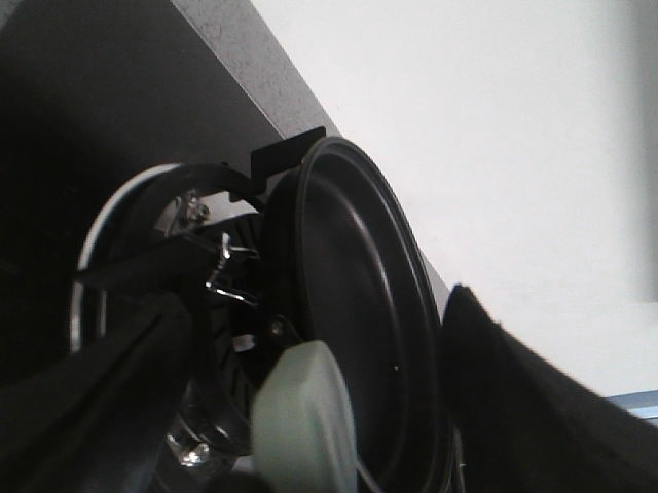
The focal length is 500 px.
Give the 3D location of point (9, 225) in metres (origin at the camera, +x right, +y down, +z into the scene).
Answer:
(-0.110, 0.001, 0.174)

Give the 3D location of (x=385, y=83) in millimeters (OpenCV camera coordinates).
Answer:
(50, -126, 453)

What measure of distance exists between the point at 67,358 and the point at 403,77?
410 mm

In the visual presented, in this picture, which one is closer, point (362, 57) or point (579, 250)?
point (362, 57)

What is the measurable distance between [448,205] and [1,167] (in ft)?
1.58

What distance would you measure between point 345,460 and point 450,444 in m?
0.19

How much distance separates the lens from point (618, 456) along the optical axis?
0.06 m

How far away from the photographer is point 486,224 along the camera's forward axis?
0.61 metres

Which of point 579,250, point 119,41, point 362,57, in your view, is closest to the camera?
point 119,41

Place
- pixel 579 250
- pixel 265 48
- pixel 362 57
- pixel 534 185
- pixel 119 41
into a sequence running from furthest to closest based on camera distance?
pixel 579 250
pixel 534 185
pixel 362 57
pixel 265 48
pixel 119 41

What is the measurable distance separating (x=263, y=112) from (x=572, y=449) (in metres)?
0.33

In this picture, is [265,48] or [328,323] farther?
[265,48]

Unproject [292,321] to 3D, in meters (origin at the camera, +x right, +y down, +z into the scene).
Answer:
(-0.013, 0.034, 0.176)

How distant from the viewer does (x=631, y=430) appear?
0.07m

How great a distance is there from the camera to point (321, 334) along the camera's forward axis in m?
0.23

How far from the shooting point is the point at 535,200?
572 millimetres

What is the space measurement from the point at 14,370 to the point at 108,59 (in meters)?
0.15

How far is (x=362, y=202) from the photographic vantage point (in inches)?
10.93

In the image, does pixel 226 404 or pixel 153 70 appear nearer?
pixel 226 404

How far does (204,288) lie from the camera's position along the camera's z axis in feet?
0.66

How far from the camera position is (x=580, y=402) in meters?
0.07

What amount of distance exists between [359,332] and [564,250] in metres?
0.48

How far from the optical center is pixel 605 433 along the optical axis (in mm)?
68
